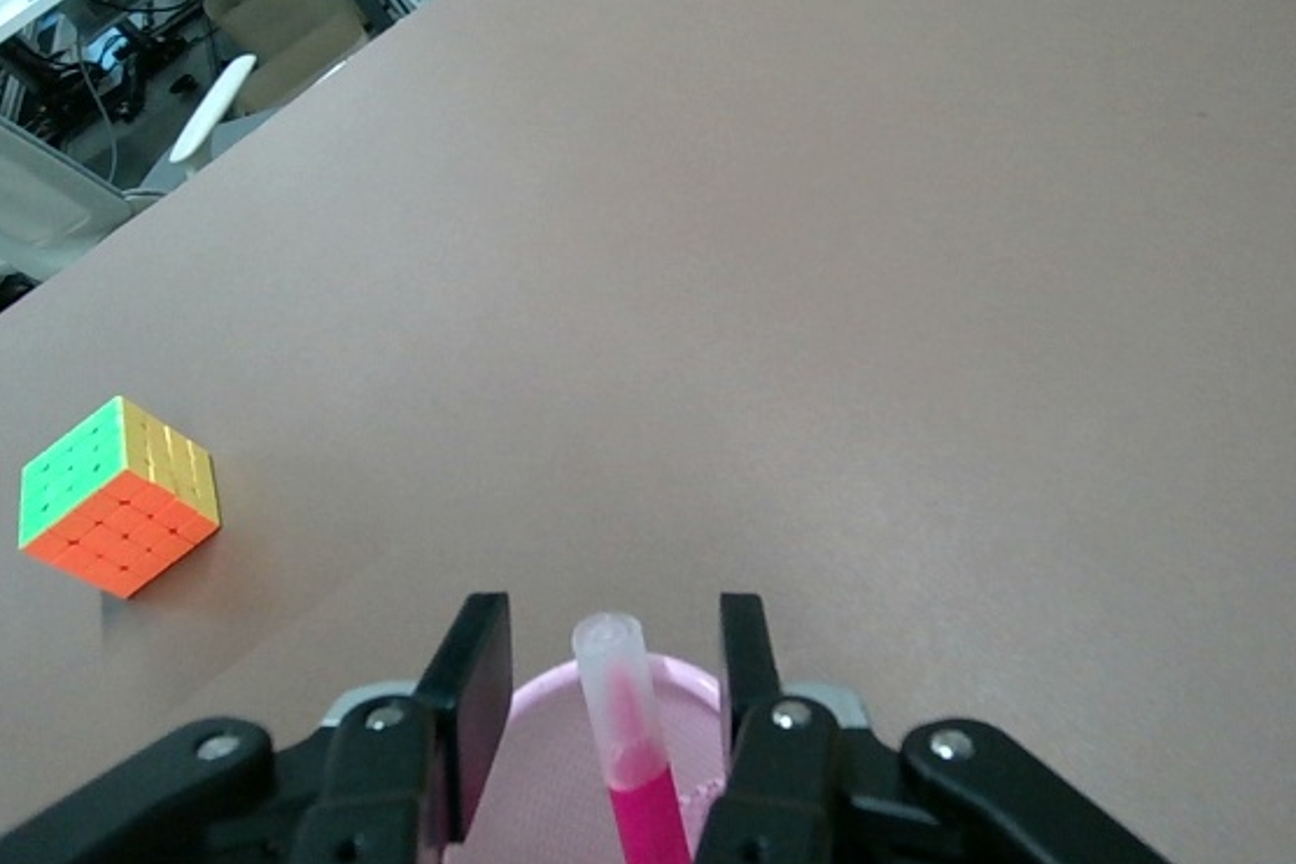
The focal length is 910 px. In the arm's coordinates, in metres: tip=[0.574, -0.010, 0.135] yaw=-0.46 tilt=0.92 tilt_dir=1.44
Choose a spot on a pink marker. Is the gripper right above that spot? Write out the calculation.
Pink marker: pixel (637, 776)
Going straight down, the gripper lands at: (819, 856)
Offset right in the picture ≈ -0.011 m
Offset up in the picture ≈ -0.004 m
Picture right, in the arm's axes = (cos(yaw), sin(yaw)) = (cos(-0.46), sin(-0.46)) = (0.896, -0.444)
Picture up, in the arm's axes = (-sin(yaw), cos(yaw)) = (0.444, 0.896)
Move = offset right × picture right + offset up × picture up = -0.011 × (0.896, -0.444) + (-0.004) × (0.444, 0.896) = (-0.012, 0.001) m
New position = tip + move = (0.574, -0.010) + (-0.012, 0.001) = (0.562, -0.009) m
Distance to move = √((-0.012)² + 0.001²) = 0.012 m
Lined up (within 0.02 m)? 0.012 < 0.02, so yes
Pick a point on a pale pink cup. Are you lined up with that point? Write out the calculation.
Pale pink cup: pixel (537, 778)
Going straight down, the gripper lands at: (819, 856)
Offset right in the picture ≈ -0.049 m
Offset up in the picture ≈ 0.007 m
Picture right, in the arm's axes = (cos(yaw), sin(yaw)) = (cos(-0.46), sin(-0.46)) = (0.896, -0.444)
Picture up, in the arm's axes = (-sin(yaw), cos(yaw)) = (0.444, 0.896)
Move = offset right × picture right + offset up × picture up = -0.049 × (0.896, -0.444) + 0.007 × (0.444, 0.896) = (-0.041, 0.028) m
New position = tip + move = (0.574, -0.010) + (-0.041, 0.028) = (0.533, 0.018) m
Distance to move = √((-0.041)² + 0.028²) = 0.050 m
Lined up (within 0.02 m)? 0.050 ≥ 0.02, so no
